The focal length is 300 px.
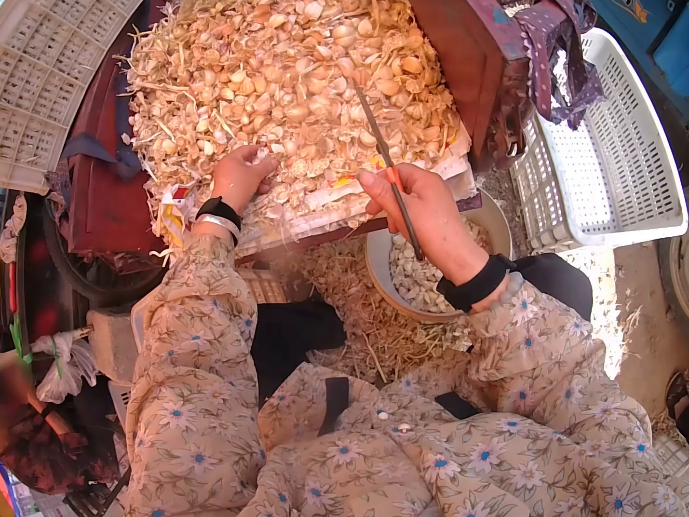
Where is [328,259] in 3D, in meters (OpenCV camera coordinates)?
(-0.039, 0.003, 0.743)

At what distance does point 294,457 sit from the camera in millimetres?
223

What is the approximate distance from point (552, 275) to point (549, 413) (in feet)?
0.547

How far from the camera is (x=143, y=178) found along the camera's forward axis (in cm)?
42.4

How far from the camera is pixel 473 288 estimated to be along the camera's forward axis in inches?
9.42

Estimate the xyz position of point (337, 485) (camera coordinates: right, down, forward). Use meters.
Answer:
(-0.005, 0.169, 0.173)

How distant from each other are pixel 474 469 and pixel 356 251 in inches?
23.59

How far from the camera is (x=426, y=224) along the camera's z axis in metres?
0.242

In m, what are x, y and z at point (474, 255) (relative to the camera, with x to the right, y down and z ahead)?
(0.111, -0.003, 0.237)

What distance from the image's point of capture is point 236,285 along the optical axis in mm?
298

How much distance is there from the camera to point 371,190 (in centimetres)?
25.8

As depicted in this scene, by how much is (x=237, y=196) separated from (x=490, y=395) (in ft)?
1.229

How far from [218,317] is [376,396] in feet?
0.678

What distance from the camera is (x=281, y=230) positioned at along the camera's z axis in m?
0.401

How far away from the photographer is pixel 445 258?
0.243m

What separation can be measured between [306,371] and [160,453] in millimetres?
279

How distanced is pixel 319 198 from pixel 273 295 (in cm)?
44.7

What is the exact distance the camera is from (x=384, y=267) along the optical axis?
27.41 inches
